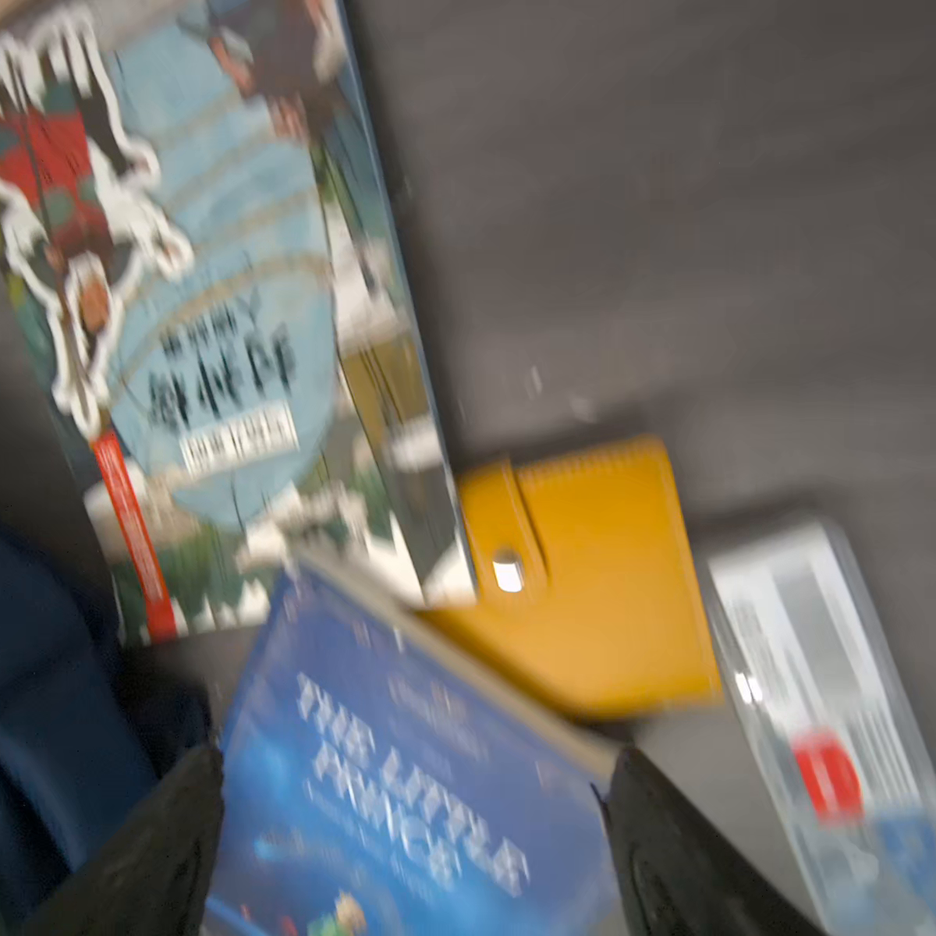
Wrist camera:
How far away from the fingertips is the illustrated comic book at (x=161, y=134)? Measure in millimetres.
The gap between the jaw tips and the illustrated comic book at (x=161, y=134) is about 219 mm.

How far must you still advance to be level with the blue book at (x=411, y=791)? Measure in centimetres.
The along-axis distance from the fingertips to the blue book at (x=411, y=791) works out to 6.2 cm.

